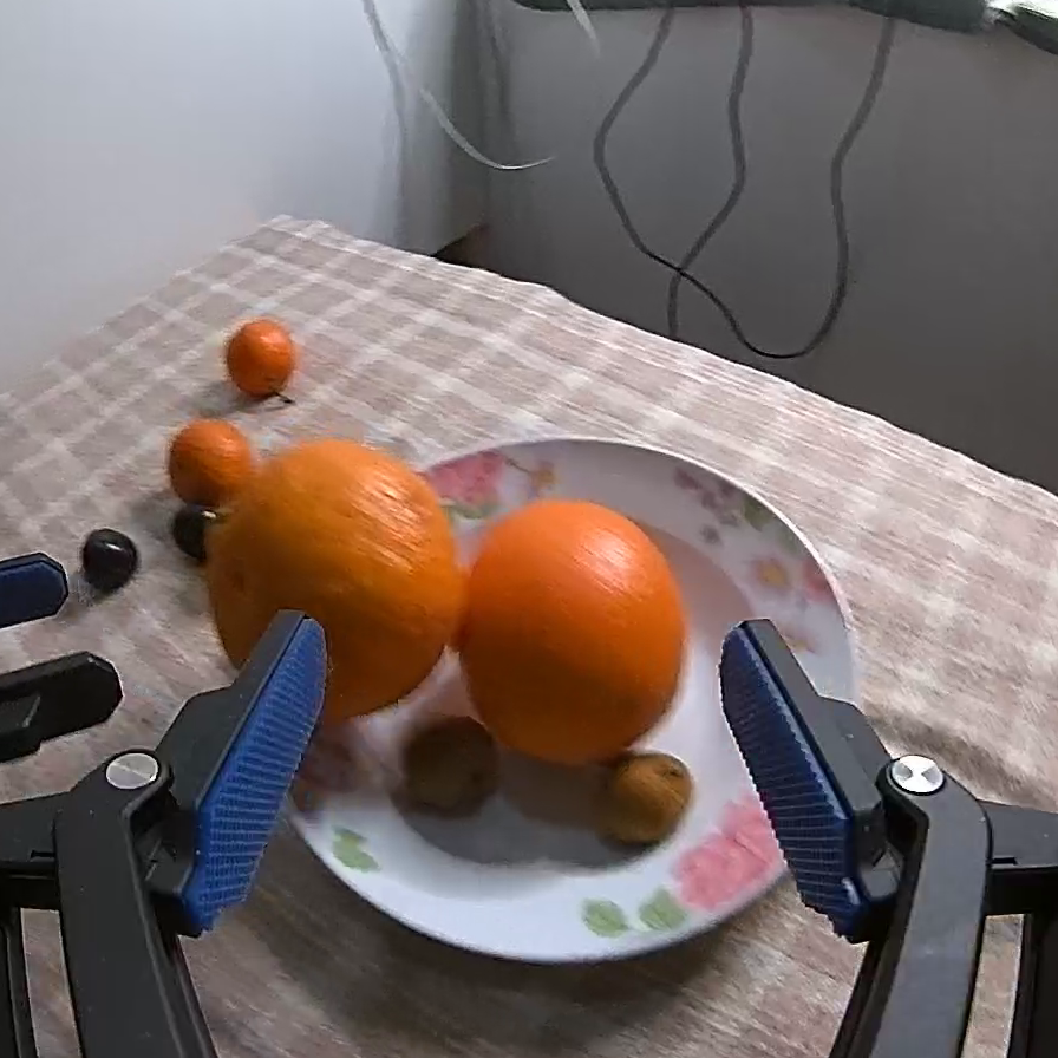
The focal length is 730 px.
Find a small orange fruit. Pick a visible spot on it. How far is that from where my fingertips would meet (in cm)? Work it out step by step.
Where the fingertips would meet: at (523, 642), depth ≈ 12.9 cm
Small orange fruit: at (260, 358), depth ≈ 33.8 cm
Ahead = object depth − fingertip depth = 33.8 − 12.9 = 20.9 cm
Right of the fingertips ≈ -12.6 cm
Down from the fingertips ≈ -7.7 cm
Straight-line distance = √(ahead² + right² + down²) = √(20.9² + (-12.6)² + (-7.7)²) = 25.6 cm
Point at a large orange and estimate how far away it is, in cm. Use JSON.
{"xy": [568, 641], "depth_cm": 17.1}
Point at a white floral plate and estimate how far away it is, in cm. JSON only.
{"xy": [515, 881], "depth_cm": 16.5}
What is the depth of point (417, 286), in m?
0.421
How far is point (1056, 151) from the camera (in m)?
0.380
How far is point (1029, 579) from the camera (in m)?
0.241
